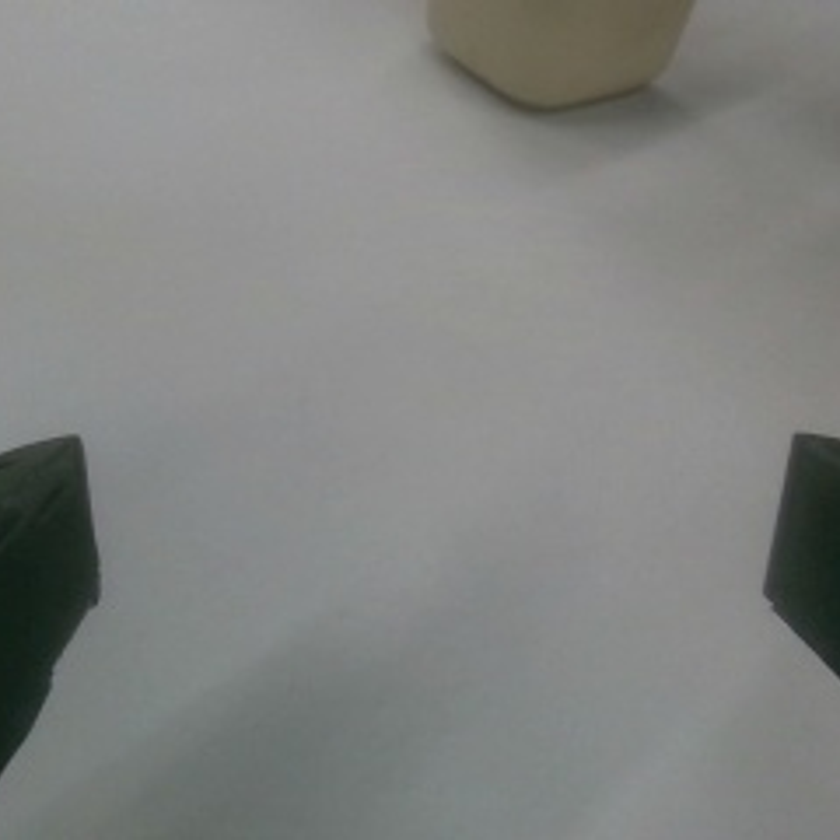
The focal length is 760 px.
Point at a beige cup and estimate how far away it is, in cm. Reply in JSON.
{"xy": [565, 54], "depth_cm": 26.3}
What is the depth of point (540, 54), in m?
0.265
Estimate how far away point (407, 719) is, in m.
0.134
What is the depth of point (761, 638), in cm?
15.1
